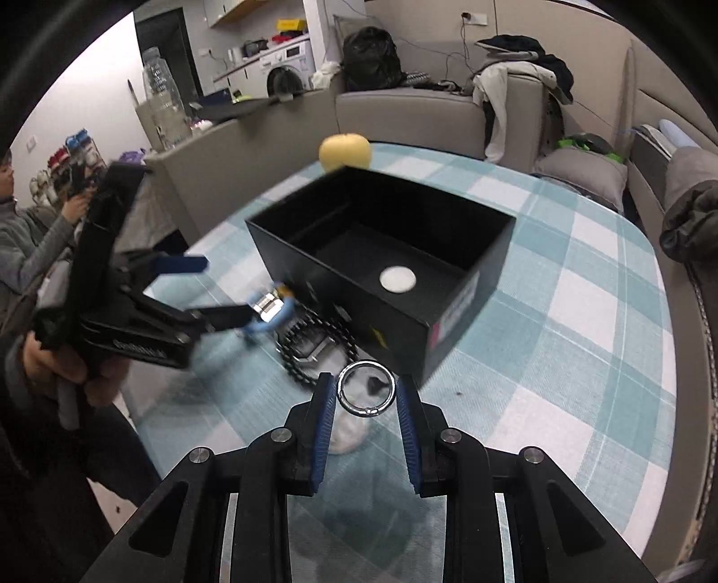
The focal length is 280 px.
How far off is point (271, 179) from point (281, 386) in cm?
41.0

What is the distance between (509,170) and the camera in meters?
0.374

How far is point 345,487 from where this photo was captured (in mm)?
139

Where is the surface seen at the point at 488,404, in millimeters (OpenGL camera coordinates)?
(79, -61, -161)

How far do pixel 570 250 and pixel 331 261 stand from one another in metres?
0.262

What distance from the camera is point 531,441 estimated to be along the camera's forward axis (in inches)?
5.49

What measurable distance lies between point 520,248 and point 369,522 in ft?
0.900

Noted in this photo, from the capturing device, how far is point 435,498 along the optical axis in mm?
129

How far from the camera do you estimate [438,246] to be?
0.238 metres

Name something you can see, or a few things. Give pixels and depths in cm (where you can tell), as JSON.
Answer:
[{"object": "black box", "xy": [466, 309]}, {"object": "ring", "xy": [366, 389]}, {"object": "desk", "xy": [560, 358], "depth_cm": 17.1}]

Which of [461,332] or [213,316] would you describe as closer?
[213,316]

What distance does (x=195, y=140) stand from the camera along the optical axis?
1.009 ft

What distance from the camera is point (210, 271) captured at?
0.284 meters

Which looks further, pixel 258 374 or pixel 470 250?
pixel 470 250

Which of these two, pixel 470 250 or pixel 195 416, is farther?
pixel 470 250

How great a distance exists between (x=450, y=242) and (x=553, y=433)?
17.2 cm

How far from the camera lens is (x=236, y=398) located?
0.183 m

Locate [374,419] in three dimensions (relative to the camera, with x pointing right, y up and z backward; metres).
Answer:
(0.005, -0.069, -0.165)
